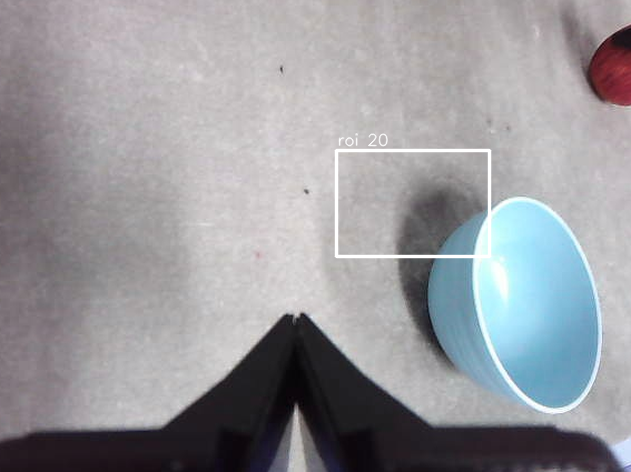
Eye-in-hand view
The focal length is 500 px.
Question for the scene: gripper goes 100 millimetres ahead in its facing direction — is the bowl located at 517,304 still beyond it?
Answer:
yes
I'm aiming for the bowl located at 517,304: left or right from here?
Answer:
Horizontally, the bowl located at 517,304 is offset from the gripper to the right.
